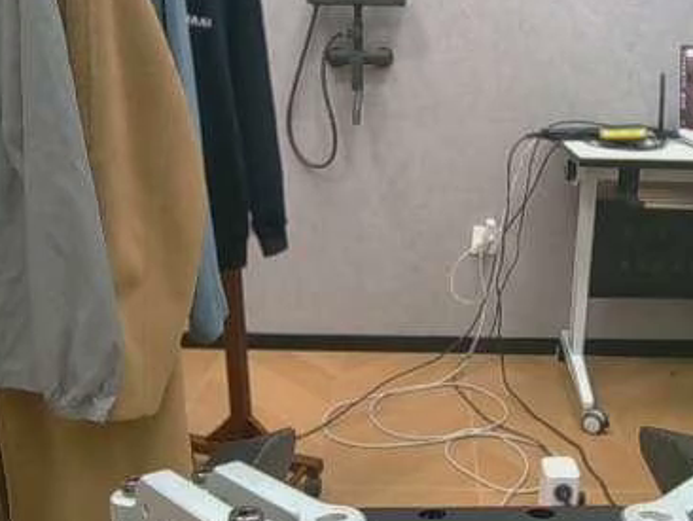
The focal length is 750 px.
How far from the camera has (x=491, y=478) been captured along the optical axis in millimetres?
1736

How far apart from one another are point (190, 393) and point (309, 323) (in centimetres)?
44.8

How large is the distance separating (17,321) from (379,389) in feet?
4.723

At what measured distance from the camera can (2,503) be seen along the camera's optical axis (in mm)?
1160

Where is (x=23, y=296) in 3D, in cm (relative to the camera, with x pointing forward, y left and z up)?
(87.4, 35.6, -4.1)

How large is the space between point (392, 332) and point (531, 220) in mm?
574

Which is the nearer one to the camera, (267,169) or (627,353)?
(267,169)

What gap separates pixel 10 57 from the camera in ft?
2.544

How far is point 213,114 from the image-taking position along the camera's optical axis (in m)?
1.354

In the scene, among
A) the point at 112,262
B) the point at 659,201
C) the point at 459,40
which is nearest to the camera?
the point at 112,262

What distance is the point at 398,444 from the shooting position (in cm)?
190.9

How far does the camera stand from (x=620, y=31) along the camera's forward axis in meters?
2.089

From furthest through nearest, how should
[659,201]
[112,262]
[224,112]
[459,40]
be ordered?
[459,40]
[659,201]
[224,112]
[112,262]

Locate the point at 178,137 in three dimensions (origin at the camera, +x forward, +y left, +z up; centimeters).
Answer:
(91.2, 19.5, 14.5)

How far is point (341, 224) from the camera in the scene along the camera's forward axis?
234.6cm

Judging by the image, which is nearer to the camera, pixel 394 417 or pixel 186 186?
pixel 186 186

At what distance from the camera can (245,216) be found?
1430 millimetres

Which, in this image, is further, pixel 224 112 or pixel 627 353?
pixel 627 353

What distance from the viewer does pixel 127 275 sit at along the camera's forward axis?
89.1 cm

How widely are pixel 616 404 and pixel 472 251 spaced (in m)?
0.630

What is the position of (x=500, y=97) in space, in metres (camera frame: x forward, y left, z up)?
(2.182, -0.459, 0.482)

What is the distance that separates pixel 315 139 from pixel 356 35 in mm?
336

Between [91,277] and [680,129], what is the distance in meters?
1.674
